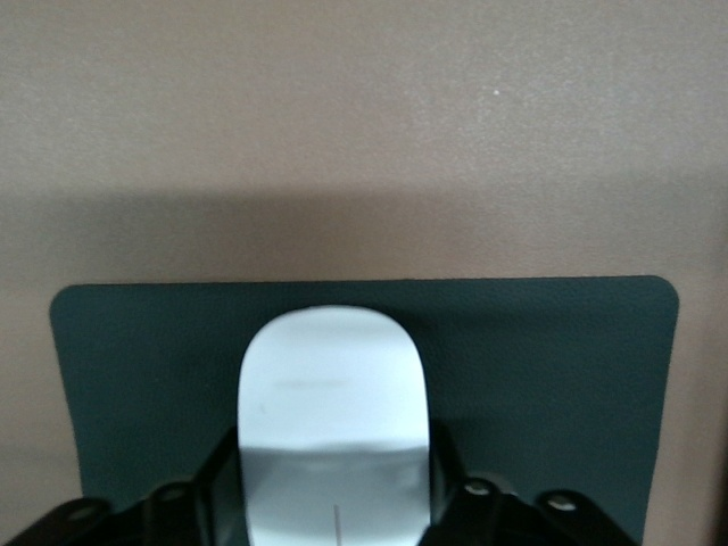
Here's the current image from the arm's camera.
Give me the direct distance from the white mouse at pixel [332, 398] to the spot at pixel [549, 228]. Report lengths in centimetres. 8.6 cm.
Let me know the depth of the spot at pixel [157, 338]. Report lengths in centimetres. 14.7 cm.
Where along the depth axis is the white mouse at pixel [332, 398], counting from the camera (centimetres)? 13.7 cm.
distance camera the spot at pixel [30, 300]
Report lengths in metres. 0.144 m.
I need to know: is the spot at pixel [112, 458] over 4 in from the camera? Yes.
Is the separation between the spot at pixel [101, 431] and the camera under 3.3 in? No.
